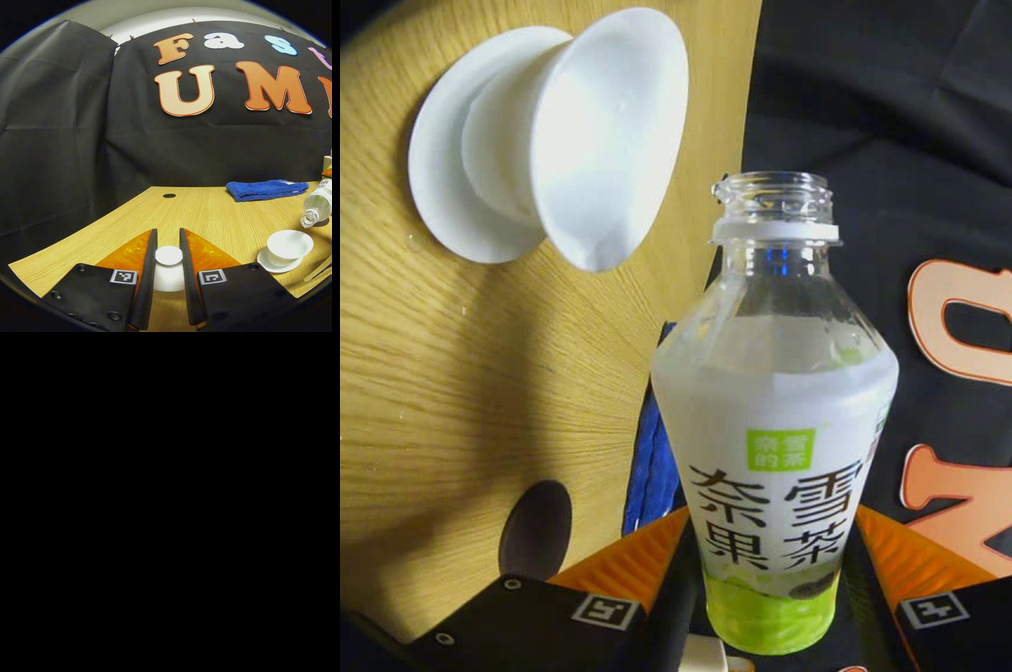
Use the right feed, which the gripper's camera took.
### If you measured straight from the spot at pixel x=852, y=229 to the spot at pixel x=883, y=277 with a ruler, what would you get?
~122 mm

### I'd like the distance from the camera to the spot at pixel x=680, y=389.
~72 mm

### How far does the camera sit from the spot at pixel x=697, y=373?
~70 mm

